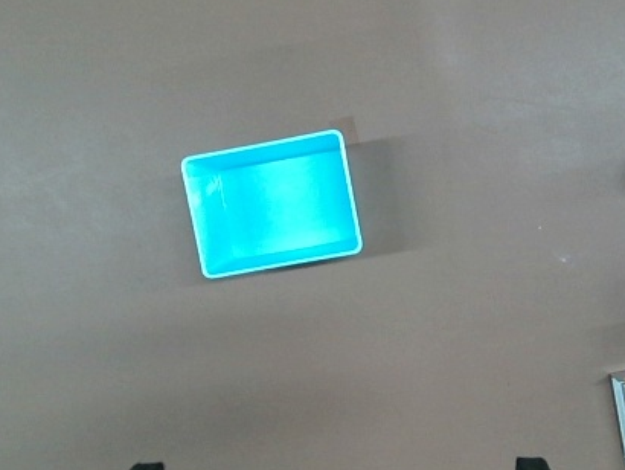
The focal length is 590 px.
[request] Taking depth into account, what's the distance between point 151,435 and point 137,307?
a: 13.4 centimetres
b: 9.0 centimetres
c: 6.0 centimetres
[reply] a
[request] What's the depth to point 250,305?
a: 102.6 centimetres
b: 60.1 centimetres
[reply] b
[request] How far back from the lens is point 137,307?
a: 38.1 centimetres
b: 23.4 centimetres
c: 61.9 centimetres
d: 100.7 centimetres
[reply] c
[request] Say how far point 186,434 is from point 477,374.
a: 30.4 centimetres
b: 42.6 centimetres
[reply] a
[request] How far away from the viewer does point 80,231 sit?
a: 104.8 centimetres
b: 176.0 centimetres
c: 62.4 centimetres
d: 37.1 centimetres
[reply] c
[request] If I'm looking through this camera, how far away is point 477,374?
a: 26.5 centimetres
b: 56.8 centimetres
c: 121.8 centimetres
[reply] b
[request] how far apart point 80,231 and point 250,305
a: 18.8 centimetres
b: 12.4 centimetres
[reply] a
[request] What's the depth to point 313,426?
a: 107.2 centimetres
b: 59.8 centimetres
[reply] b
